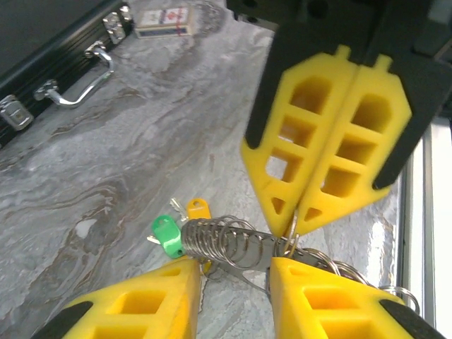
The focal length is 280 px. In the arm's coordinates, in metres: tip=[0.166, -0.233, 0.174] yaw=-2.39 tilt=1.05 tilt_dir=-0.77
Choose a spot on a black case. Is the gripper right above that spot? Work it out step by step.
Black case: pixel (47, 35)
Going straight down, the gripper lands at: (250, 324)
Gap right in the image ~ -0.254 m
Gap up in the image ~ 0.329 m
Image right, in the arm's axes = (cos(yaw), sin(yaw)) = (cos(-2.39), sin(-2.39)) = (-0.731, -0.683)
Image up, in the arm's axes = (-sin(yaw), cos(yaw)) = (0.683, -0.731)
Move = gap right * image right + gap up * image up = -0.254 * (-0.731, -0.683) + 0.329 * (0.683, -0.731) = (0.410, -0.067) m
Target = tip + move = (0.166, -0.233) + (0.410, -0.067) = (0.576, -0.300) m
Length of the move = sqrt(0.410**2 + (-0.067)**2) = 0.415 m
Lined up (within 0.02 m)? 0.415 >= 0.02, so no
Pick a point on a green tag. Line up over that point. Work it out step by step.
Green tag: pixel (165, 229)
Going straight down, the gripper lands at: (250, 324)
Gap right in the image ~ -0.073 m
Gap up in the image ~ 0.074 m
Image right, in the arm's axes = (cos(yaw), sin(yaw)) = (cos(-2.39), sin(-2.39)) = (-0.731, -0.683)
Image up, in the arm's axes = (-sin(yaw), cos(yaw)) = (0.683, -0.731)
Move = gap right * image right + gap up * image up = -0.073 * (-0.731, -0.683) + 0.074 * (0.683, -0.731) = (0.104, -0.004) m
Target = tip + move = (0.166, -0.233) + (0.104, -0.004) = (0.270, -0.237) m
Length of the move = sqrt(0.104**2 + (-0.004)**2) = 0.104 m
Already lined up (within 0.02 m)? 0.104 >= 0.02, so no
